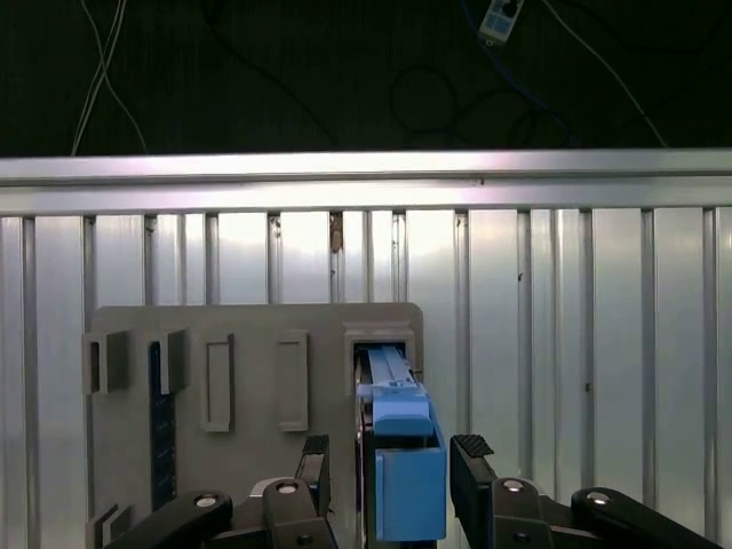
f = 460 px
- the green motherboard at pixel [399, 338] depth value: Not in the image
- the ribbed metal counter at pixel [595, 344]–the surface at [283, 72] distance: 41.3 in
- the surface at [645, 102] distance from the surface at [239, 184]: 46.6 in
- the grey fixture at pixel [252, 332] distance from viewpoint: 11.0 in
